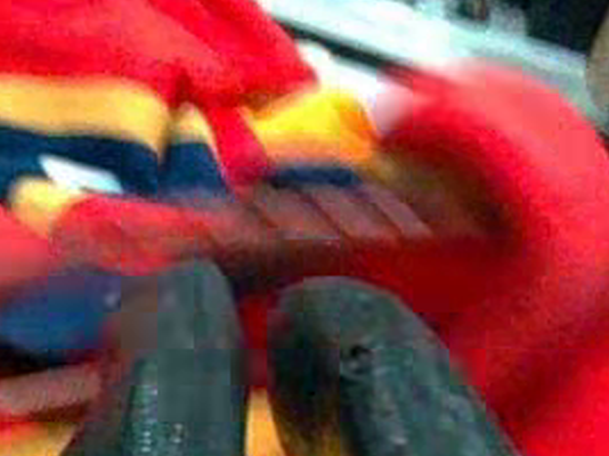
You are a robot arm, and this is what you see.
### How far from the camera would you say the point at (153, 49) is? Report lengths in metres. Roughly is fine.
roughly 0.35 metres

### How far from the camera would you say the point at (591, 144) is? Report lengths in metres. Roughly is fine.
roughly 0.16 metres

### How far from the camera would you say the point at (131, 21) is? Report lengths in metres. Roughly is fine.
roughly 0.36 metres

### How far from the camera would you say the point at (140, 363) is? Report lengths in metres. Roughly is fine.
roughly 0.07 metres

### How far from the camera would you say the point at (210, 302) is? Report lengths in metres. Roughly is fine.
roughly 0.08 metres

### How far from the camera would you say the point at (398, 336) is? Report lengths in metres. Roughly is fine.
roughly 0.08 metres

